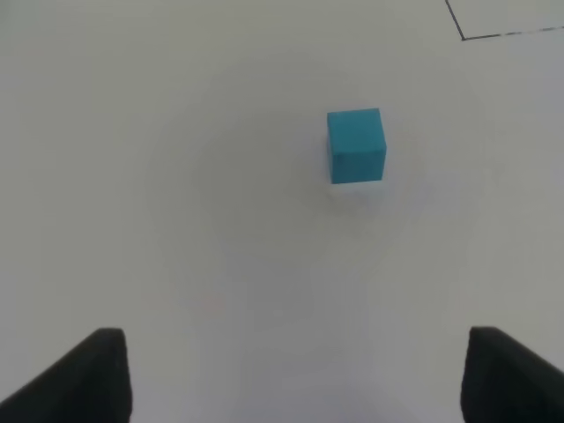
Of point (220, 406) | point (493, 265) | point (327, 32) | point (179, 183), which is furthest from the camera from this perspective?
point (327, 32)

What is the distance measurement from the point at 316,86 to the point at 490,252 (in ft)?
0.669

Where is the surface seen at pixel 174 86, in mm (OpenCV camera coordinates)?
(-96, -110, 487)

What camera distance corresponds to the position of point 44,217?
42.1cm

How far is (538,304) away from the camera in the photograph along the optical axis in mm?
356

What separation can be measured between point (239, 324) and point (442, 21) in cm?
34.2

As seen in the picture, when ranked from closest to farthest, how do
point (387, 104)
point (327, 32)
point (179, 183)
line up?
point (179, 183) → point (387, 104) → point (327, 32)

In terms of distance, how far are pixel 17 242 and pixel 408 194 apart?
29.9 cm

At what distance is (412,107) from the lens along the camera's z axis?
0.454 meters

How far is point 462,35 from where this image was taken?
1.622 ft

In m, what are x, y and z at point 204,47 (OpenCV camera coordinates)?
(-0.073, -0.153, 0.511)

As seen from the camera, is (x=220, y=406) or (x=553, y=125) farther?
(x=553, y=125)

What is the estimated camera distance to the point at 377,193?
411 millimetres

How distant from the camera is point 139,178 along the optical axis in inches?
17.10

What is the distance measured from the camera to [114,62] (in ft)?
1.670

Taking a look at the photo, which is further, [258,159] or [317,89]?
[317,89]

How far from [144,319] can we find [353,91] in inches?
10.13

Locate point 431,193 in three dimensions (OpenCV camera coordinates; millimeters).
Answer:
(114, -11, 407)

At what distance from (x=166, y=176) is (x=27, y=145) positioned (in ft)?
0.426

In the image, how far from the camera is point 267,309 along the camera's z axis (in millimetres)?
367

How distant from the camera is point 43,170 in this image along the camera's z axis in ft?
1.461

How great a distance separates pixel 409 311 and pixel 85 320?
22.1 cm

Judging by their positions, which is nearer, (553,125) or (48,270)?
(48,270)
